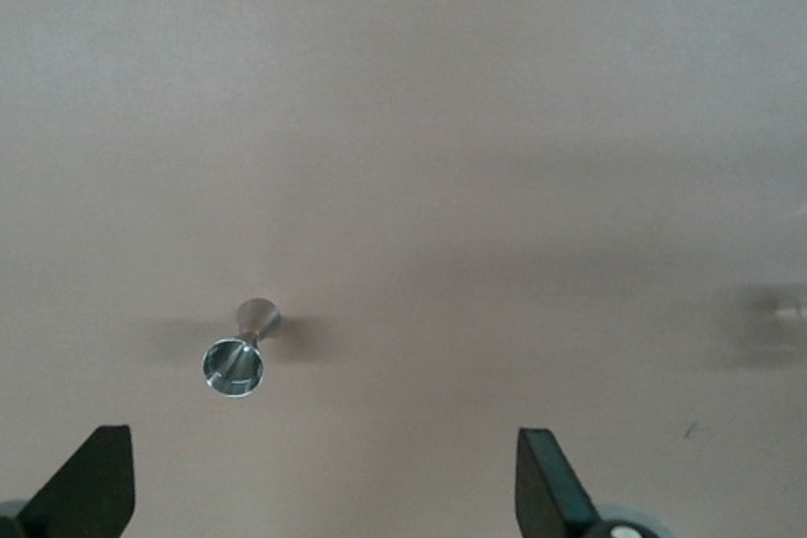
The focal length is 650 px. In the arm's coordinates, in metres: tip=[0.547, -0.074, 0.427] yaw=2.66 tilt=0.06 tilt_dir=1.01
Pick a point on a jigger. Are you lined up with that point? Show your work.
Jigger: pixel (231, 363)
Where the gripper would land: (356, 217)
Gap right in the picture ≈ -0.098 m
Gap up in the picture ≈ -0.098 m
Picture right, in the arm's axes = (cos(yaw), sin(yaw)) = (cos(2.66), sin(2.66)) = (-0.886, 0.463)
Picture up, in the arm's axes = (-sin(yaw), cos(yaw)) = (-0.463, -0.886)
Move = gap right × picture right + gap up × picture up = -0.098 × (-0.886, 0.463) + (-0.098) × (-0.463, -0.886) = (0.132, 0.041) m
New position = tip + move = (0.547, -0.074) + (0.132, 0.041) = (0.679, -0.033) m
Distance to move = √(0.132² + 0.041²) = 0.138 m
Lined up (within 0.02 m)? 0.138 ≥ 0.02, so no
